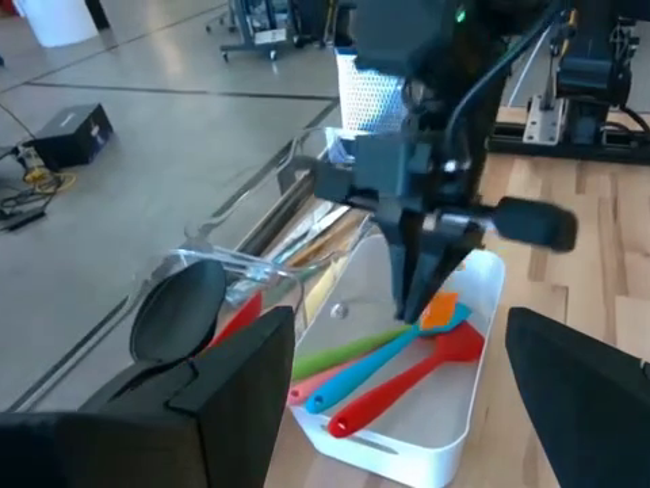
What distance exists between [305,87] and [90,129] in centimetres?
156.1

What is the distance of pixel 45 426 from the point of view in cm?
3.7

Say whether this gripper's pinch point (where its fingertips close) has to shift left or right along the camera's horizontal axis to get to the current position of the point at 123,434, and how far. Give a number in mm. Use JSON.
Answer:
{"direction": "left", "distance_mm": 39}

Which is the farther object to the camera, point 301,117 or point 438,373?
point 301,117

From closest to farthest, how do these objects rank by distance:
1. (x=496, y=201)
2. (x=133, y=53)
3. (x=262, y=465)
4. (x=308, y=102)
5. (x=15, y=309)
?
(x=262, y=465) < (x=496, y=201) < (x=15, y=309) < (x=308, y=102) < (x=133, y=53)

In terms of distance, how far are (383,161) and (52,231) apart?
8.408 feet

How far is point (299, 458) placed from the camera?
13.84 inches

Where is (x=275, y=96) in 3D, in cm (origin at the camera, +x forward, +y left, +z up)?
(344.8, 37.6, 113.9)

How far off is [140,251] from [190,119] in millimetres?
1522

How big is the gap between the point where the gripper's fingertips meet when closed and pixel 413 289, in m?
0.21

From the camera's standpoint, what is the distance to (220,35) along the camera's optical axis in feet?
16.23

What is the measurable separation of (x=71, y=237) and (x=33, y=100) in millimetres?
2479

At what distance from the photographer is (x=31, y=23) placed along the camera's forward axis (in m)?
5.25

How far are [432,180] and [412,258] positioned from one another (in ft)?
0.21

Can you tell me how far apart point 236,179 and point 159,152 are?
77.1 centimetres

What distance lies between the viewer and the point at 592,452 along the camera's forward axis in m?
0.07

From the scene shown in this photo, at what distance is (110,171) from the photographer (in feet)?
9.36

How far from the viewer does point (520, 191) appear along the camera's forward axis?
582 millimetres

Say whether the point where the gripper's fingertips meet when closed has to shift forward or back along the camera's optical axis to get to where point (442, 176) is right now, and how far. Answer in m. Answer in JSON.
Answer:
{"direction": "forward", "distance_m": 0.176}

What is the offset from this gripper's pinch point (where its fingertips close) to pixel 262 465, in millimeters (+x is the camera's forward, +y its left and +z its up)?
(-22, 31, -23)

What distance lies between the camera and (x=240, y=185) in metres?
2.48

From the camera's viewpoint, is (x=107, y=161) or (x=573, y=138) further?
(x=107, y=161)

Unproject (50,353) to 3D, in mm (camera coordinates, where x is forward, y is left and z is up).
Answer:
(1704, 1016, -406)

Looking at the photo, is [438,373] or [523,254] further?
[523,254]

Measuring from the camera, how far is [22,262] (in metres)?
2.21

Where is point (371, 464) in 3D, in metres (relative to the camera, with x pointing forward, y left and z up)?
(0.318, -0.035, -0.162)

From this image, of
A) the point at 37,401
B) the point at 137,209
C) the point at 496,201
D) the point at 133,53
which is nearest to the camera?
the point at 496,201
